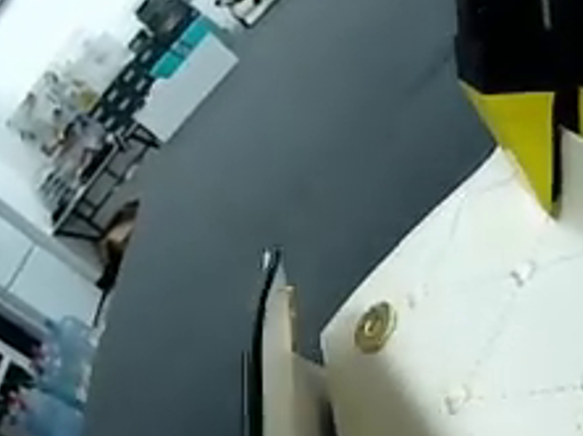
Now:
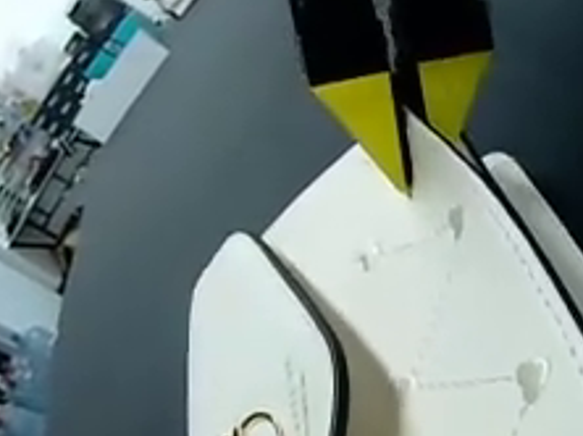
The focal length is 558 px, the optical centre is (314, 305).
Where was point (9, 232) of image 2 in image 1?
[54, 219]
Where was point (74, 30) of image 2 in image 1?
[140, 27]
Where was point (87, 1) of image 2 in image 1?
[156, 0]
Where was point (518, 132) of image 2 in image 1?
out of view
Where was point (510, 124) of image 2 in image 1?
out of view
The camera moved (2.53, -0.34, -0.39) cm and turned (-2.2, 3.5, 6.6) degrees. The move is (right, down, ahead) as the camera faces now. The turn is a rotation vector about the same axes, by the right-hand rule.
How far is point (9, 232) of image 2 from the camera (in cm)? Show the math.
In image 1: (54, 219)
Lens distortion: too large to triangulate
Depth ≈ 492.3 cm
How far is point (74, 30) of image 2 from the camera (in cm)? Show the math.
In image 1: (140, 27)
Lens distortion: too large to triangulate
Depth ≈ 446.4 cm
